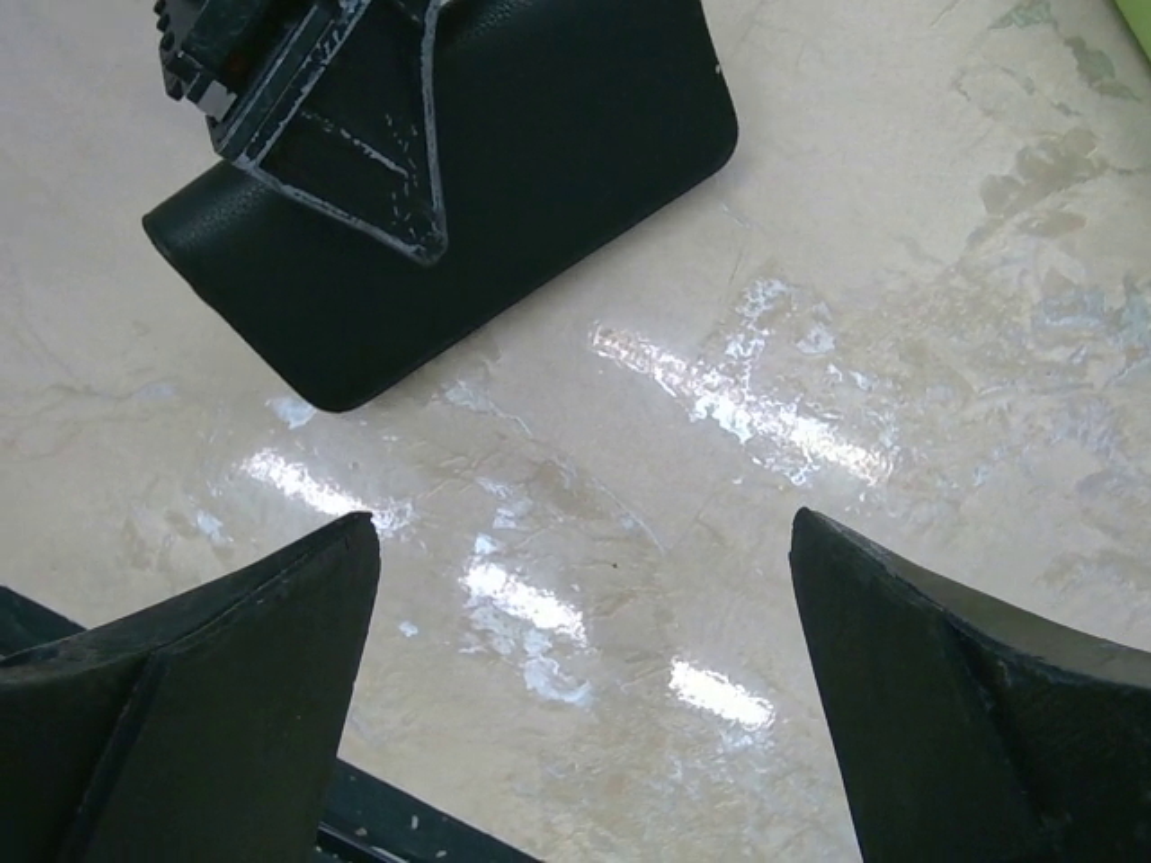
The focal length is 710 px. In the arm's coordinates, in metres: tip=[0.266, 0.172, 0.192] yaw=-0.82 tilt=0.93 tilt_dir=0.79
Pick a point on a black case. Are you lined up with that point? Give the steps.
Black case: pixel (585, 112)
Spot straight below the gripper: (608, 503)
Gap right in the image ≈ -0.008 m
Gap up in the image ≈ 0.153 m
Image right, in the arm's axes = (cos(yaw), sin(yaw)) = (cos(-0.82), sin(-0.82)) = (0.682, -0.731)
Image up, in the arm's axes = (-sin(yaw), cos(yaw)) = (0.731, 0.682)
Move = gap right × image right + gap up × image up = -0.008 × (0.682, -0.731) + 0.153 × (0.731, 0.682) = (0.106, 0.110) m
New position = tip + move = (0.266, 0.172) + (0.106, 0.110) = (0.372, 0.282) m
Length of the move = √(0.106² + 0.110²) = 0.153 m
Lined up (within 0.02 m)? 0.153 ≥ 0.02, so no
